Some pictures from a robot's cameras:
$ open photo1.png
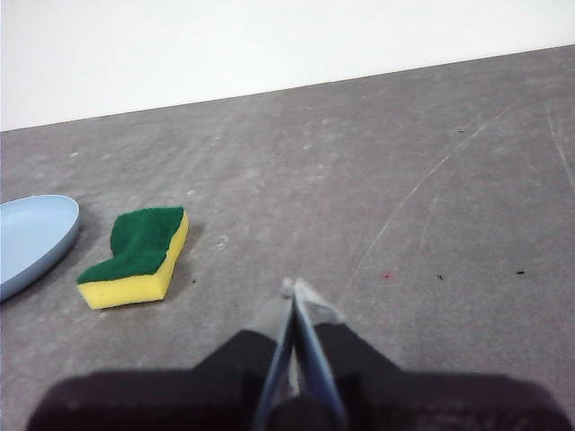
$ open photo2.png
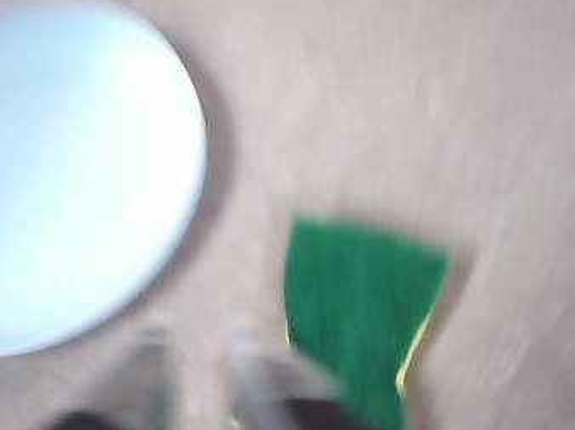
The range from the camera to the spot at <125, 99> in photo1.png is 83.3 centimeters.
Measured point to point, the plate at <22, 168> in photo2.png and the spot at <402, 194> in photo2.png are 19.8 centimeters apart.
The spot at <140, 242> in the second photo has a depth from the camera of 37.0 centimeters.
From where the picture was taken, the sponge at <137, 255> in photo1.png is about 33.2 centimeters away.
